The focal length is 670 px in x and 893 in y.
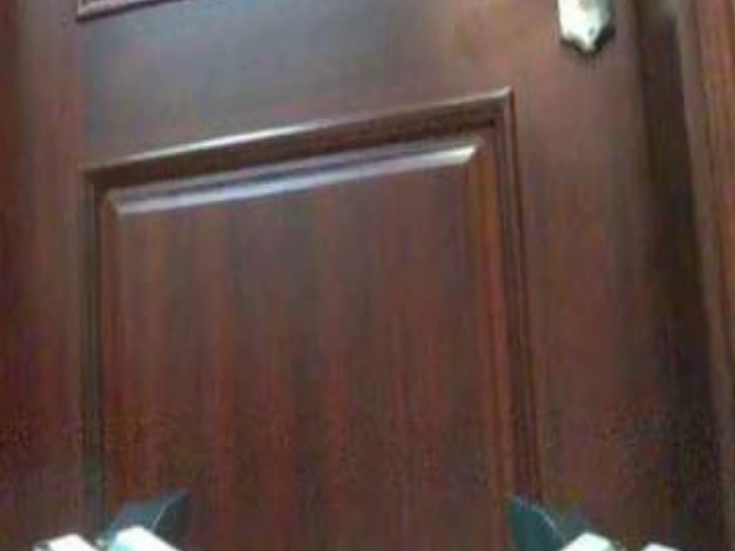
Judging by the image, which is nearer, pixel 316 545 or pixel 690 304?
pixel 690 304

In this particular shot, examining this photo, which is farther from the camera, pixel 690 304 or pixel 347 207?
pixel 347 207

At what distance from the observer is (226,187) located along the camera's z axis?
66.9cm

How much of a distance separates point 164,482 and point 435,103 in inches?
15.18

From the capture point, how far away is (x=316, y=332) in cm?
64.3

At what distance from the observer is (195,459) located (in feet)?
2.13

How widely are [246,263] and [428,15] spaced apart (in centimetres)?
25.3

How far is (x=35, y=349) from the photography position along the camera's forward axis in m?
0.68

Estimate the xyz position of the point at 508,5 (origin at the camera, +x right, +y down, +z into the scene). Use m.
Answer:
(0.131, -0.191, 0.641)

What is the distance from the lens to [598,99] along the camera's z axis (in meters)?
0.62

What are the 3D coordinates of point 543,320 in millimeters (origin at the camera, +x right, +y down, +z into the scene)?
(156, 30, 611)

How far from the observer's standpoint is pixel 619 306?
60.0 centimetres

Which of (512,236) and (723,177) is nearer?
(723,177)

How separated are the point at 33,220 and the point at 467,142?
460mm

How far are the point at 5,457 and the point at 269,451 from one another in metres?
0.29

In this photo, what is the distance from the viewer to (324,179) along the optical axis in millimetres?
655

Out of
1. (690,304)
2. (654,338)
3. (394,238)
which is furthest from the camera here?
(394,238)

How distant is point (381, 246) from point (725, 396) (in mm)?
296

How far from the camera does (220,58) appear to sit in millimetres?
682

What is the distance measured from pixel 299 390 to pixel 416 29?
28.4cm

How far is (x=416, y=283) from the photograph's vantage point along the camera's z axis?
0.63 metres

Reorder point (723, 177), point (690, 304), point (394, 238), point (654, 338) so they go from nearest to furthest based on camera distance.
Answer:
1. point (723, 177)
2. point (690, 304)
3. point (654, 338)
4. point (394, 238)

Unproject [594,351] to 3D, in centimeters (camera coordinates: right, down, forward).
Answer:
(19.8, 5.0, 60.1)
